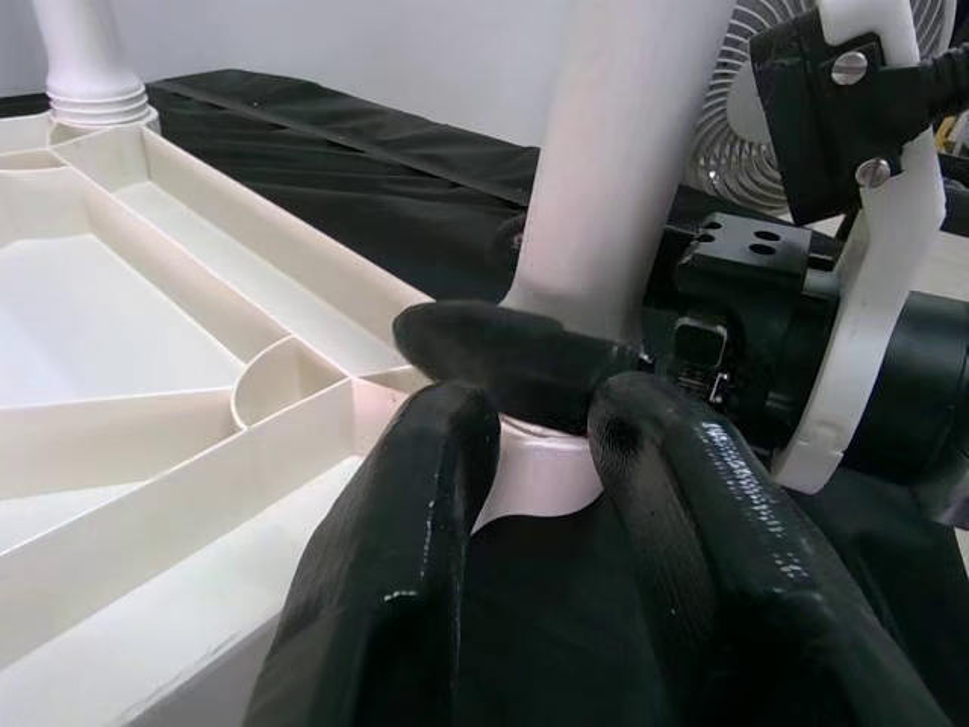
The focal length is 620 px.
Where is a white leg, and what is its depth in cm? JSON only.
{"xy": [641, 59], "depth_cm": 14.0}
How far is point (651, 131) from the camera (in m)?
0.148
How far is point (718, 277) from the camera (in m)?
0.138
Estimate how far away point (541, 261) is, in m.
0.169
